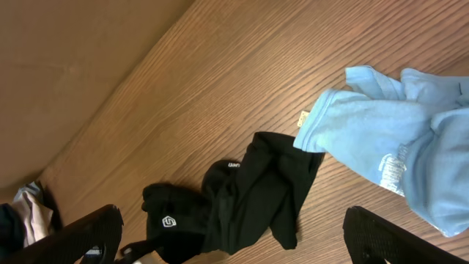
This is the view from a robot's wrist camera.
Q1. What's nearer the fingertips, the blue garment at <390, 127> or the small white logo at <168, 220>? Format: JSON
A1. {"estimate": "blue garment"}

